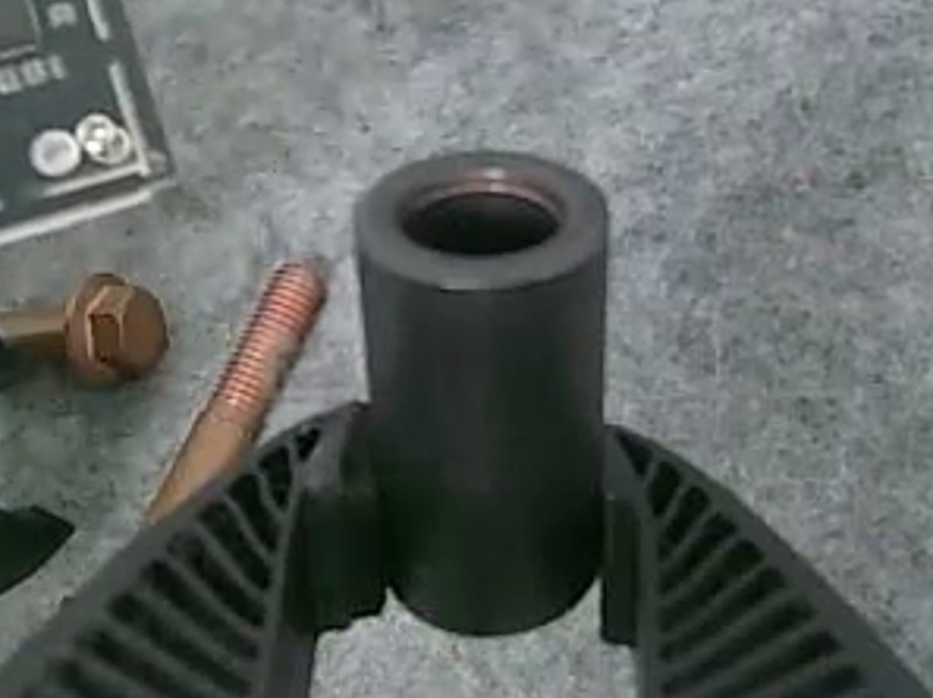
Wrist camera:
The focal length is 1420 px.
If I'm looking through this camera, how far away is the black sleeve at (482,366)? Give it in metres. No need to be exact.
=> 0.11 metres
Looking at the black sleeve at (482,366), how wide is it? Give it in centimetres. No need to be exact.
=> 2 centimetres
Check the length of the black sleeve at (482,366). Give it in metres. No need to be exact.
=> 0.04 metres
